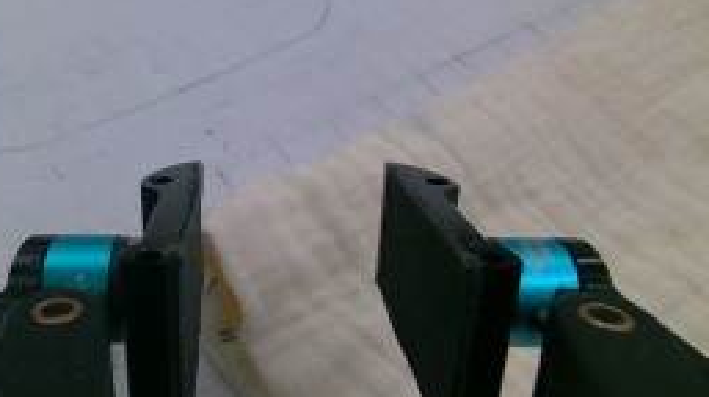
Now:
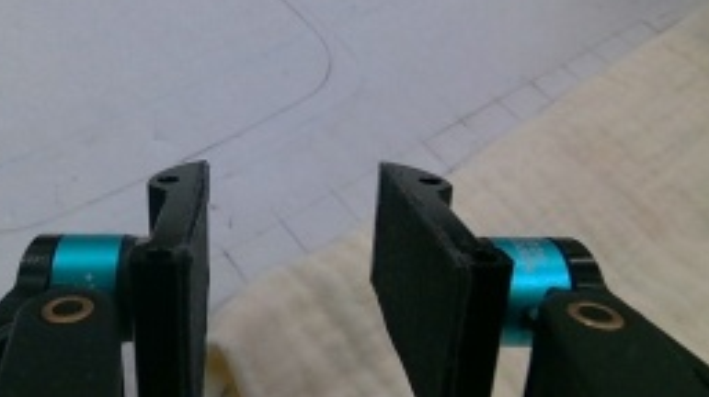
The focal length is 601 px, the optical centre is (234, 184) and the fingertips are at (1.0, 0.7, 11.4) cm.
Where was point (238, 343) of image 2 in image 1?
[227, 232]
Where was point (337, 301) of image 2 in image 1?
[326, 204]
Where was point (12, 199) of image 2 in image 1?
[13, 123]
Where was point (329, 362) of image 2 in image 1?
[318, 262]
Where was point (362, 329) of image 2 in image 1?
[350, 231]
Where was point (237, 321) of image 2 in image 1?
[225, 211]
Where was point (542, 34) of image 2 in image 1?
out of view
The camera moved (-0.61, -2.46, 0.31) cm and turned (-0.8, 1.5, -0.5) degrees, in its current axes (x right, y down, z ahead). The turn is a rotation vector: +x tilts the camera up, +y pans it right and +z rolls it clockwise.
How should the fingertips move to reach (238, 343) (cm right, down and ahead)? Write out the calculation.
In image 1: (227, 232)
Lens distortion: small
With the camera's turn undone = (227, 232) rotated by (0.8, -1.5, 0.5) degrees = (211, 223)
Disparity in y = 223 - 343 = -120 px
Pixels from centre = 223 - 184 = 39 px
Depth = (focal length * move down - pixels from centre * move ahead) / disparity = (601 * (-2.46) - 39 * 0.31) / (-120) = (-1478.46 - 12.09) / (-120) = -1490.55 / (-120) = 12.4 cm
Right of the camera = (x - centre x) * depth / focal length = (238 - 234) * 12.4 / 601 = 0.1 cm
Down from the camera = (y - centre y) * depth / focal length = (343 - 184) * 12.4 / 601 = 3.3 cm
From the fingertips = (right, down, depth) - fingertips = (0.1, 3.3, 12.4) - (1.0, 0.7, 11.4) = (-0.9, 2.6, 1.0) cm
Between the fingers? no
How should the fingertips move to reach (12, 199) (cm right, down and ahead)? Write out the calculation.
In image 1: (13, 123)
Lens distortion: small
With the camera's turn undone = (13, 123) rotated by (0.8, -1.5, 0.5) degrees = (-5, 112)
Disparity in y = 112 - 199 = -87 px
Pixels from centre = 112 - 184 = -72 px
Depth = (focal length * move down - pixels from centre * move ahead) / disparity = (601 * (-2.46) - (-72) * 0.31) / (-87) = (-1478.46 - (-22.32)) / (-87) = -1456.14 / (-87) = 16.7 cm
Right of the camera = (x - centre x) * depth / focal length = (12 - 234) * 16.7 / 601 = -6.2 cm
Down from the camera = (y - centre y) * depth / focal length = (199 - 184) * 16.7 / 601 = 0.4 cm
From the fingertips = (right, down, depth) - fingertips = (-6.2, 0.4, 16.7) - (1.0, 0.7, 11.4) = (-7.2, -0.3, 5.3) cm
Between the fingers? no
